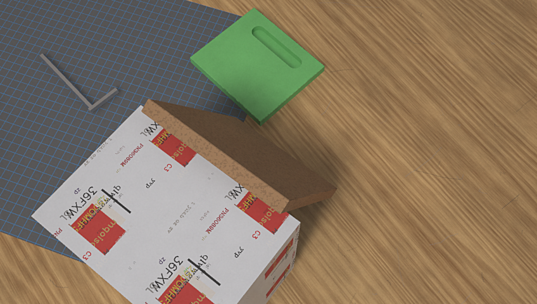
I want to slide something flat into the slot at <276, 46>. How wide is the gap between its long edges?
0.5 inches
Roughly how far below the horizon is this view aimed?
66 degrees
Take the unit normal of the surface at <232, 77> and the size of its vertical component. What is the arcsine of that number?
90 degrees
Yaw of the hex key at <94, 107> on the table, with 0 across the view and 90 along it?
46 degrees
